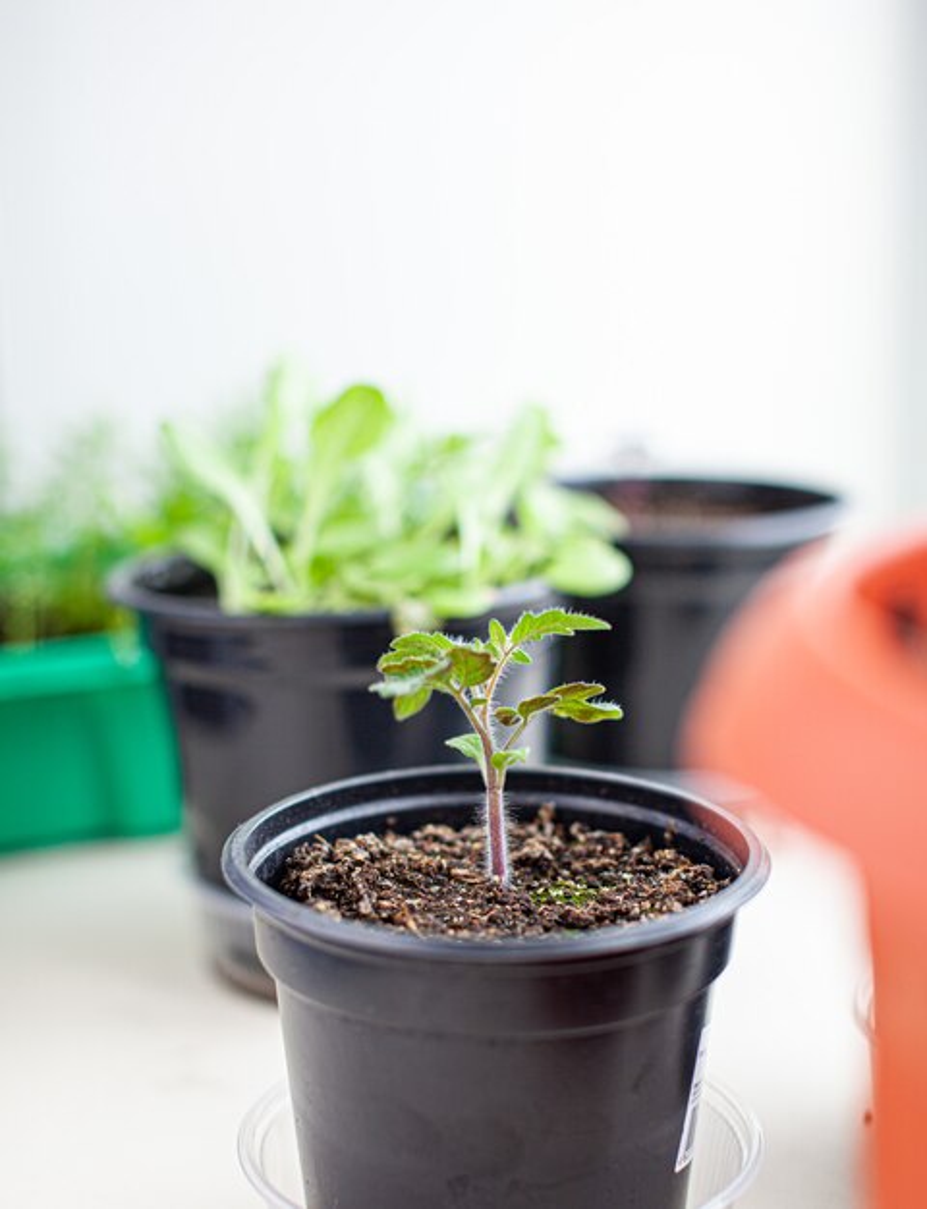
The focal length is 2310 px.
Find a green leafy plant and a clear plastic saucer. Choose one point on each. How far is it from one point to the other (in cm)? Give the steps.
Green leafy plant: pixel (381, 510), depth ≈ 74.9 cm
Clear plastic saucer: pixel (705, 1188), depth ≈ 56.9 cm
Offset across the image ≈ 19.5 cm
Depth offset = 74.9 − 56.9 = 18.0 cm
Total distance = √(offset across the image² + depth offset²) = √(19.5² + 18.0²) = 26.5 cm
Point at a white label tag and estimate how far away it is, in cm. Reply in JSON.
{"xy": [694, 1103], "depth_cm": 52.0}
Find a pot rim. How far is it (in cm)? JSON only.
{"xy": [485, 947], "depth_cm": 48.1}
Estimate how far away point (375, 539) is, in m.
0.73
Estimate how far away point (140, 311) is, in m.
0.90
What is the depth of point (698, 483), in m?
0.92
